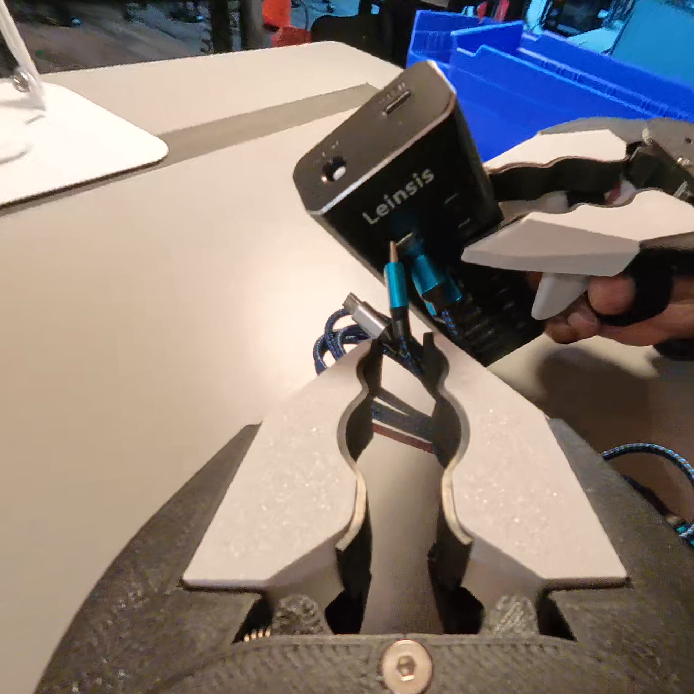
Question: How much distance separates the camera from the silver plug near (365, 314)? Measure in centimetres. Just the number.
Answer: 15.1

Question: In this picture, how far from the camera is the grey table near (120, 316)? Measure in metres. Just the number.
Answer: 0.258

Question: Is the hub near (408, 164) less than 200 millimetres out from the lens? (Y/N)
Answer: Y

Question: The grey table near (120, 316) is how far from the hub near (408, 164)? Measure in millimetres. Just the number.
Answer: 200

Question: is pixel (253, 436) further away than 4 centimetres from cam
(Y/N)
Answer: Y

